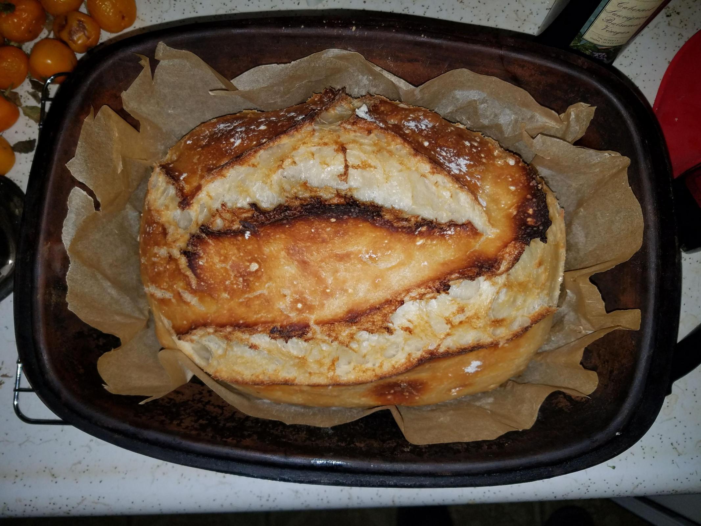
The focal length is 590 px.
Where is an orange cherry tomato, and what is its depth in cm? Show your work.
Location: (76, 31)
Endpoints: (53, 19), (97, 41)
Size in the image = √((97 - 53)² + (41 - 19)²) = 49 px
True size ≈ 3.1 cm
Distance from the camera = focal length × true size / size in the image = 590 × 3.1 / 49 = 37.3 cm
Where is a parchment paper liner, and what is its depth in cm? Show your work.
Location: (282, 89)
Endpoints: (71, 203), (635, 249)
Size in the image = √((635 - 71)² + (249 - 203)²) = 566 px
True size ≈ 30.8 cm
Distance from the camera = focal length × true size / size in the image = 590 × 30.8 / 566 = 32.1 cm
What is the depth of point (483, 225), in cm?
29.2
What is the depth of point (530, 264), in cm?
30.5
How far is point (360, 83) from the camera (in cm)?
32.8
